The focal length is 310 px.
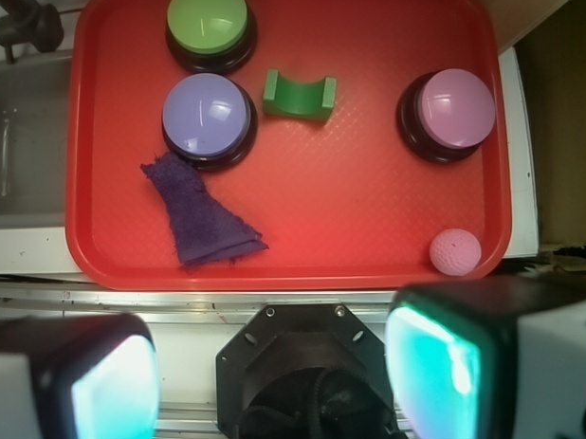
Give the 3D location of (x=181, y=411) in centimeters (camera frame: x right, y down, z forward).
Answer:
(-10.5, 18.2, 28.1)

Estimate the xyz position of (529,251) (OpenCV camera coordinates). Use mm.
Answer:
(245, 33, 318)

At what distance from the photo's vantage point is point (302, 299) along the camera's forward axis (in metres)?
0.293

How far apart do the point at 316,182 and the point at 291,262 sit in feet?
0.263

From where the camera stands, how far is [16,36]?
10.23 inches

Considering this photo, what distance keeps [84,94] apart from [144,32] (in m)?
0.087

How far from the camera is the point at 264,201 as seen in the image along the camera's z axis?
0.299m

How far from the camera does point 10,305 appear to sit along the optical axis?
10.80 inches

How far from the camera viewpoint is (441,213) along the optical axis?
0.312 m

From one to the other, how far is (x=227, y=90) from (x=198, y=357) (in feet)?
0.805

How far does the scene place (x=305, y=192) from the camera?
0.303 m

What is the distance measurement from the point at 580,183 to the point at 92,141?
478 mm

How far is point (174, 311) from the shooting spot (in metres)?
0.286

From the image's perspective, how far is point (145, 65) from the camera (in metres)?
0.297

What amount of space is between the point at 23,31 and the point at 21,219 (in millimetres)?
183

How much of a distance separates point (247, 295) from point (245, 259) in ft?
0.111

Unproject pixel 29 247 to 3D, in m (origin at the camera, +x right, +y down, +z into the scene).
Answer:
(-0.258, 0.028, 0.280)

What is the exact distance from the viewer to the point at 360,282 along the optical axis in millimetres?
291
